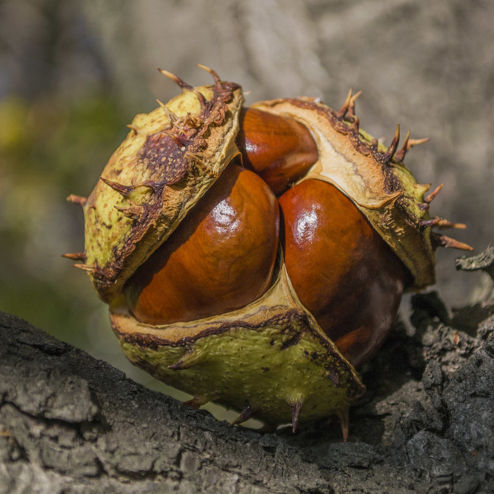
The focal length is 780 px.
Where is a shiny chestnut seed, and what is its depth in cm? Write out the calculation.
Location: (341, 268)
Edge pixels: (301, 182), (377, 347)
Span in the image = sqrt((377 - 301)^2 + (347 - 182)^2) = 182 px
Physical span ≈ 2.8 cm
Distance = focal length * physical span / span in the image = 780 * 2.8 / 182 = 12.0 cm
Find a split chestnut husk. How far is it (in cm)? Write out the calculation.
Location: (243, 264)
Edge pixels: (72, 195), (428, 284)
Span in the image = sqrt((428 - 72)^2 + (284 - 195)^2) = 367 px
Physical span ≈ 5.6 cm
Distance = focal length * physical span / span in the image = 780 * 5.6 / 367 = 11.9 cm
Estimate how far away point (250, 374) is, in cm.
11.7
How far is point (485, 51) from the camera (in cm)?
17.3
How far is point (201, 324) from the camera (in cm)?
11.8
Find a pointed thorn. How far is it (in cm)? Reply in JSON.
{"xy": [448, 242], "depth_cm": 12.9}
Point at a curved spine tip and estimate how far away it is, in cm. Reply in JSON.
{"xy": [392, 145], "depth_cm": 12.2}
